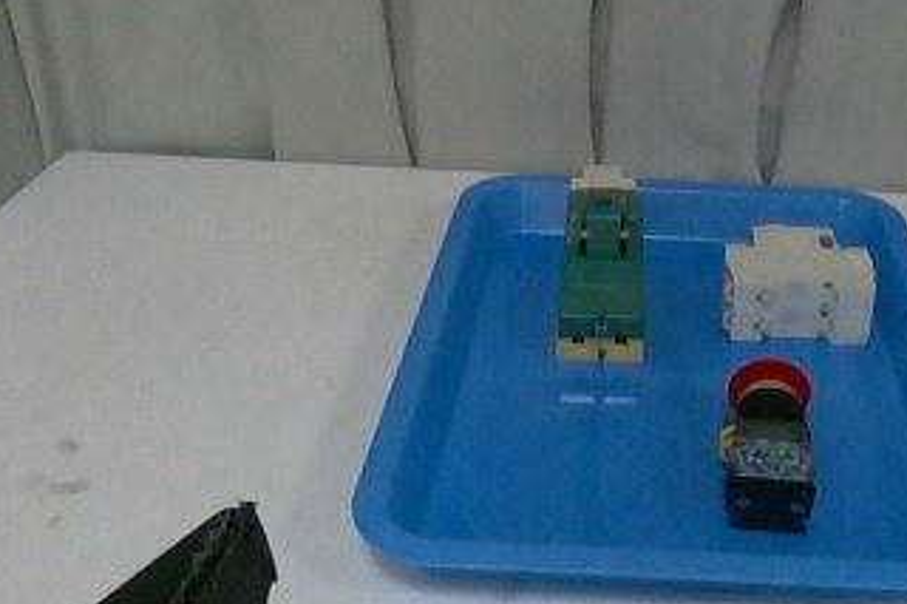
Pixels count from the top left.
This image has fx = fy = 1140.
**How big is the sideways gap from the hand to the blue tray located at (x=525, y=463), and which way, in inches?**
Left: 1.8 inches.

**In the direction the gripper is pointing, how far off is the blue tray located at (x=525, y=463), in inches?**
12.5 inches.

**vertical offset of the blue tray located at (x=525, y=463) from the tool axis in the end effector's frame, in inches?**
Down: 9.9 inches.

